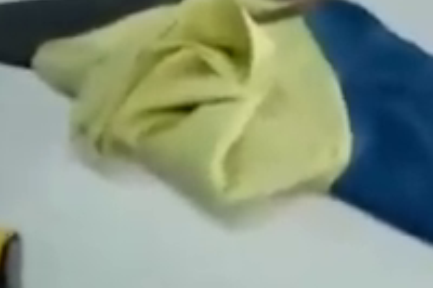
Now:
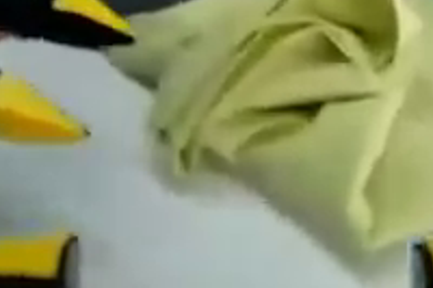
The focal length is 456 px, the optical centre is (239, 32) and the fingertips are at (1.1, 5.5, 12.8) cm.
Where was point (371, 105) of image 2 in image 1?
[233, 105]
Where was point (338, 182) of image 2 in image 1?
[203, 160]
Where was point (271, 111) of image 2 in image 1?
[159, 111]
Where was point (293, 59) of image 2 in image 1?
[173, 73]
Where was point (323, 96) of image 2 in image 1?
[197, 99]
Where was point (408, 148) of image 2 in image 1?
[258, 136]
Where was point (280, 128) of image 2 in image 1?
[166, 123]
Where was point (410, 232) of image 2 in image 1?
[252, 194]
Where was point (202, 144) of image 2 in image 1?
[111, 136]
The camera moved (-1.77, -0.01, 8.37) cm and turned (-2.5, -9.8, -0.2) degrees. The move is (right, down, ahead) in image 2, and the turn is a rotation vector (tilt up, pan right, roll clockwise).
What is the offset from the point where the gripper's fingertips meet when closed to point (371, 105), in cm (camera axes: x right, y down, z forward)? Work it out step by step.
Match in image 1: (233, 105)
Lens distortion: too large to triangulate
Depth ~ 21.3 cm
Right of the camera ~ 6.4 cm
Down from the camera ~ 3.5 cm
From the fingertips = (right, down, depth) - fingertips = (6.4, 3.5, 21.3) - (1.1, 5.5, 12.8) = (5.3, -2.0, 8.5) cm
Between the fingers? no
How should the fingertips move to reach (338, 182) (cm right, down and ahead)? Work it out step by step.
Match in image 1: (203, 160)
Lens distortion: too large to triangulate
Depth ~ 17.6 cm
Right of the camera ~ 4.1 cm
Down from the camera ~ 6.2 cm
From the fingertips = (right, down, depth) - fingertips = (4.1, 6.2, 17.6) - (1.1, 5.5, 12.8) = (3.0, 0.7, 4.8) cm
Between the fingers? no
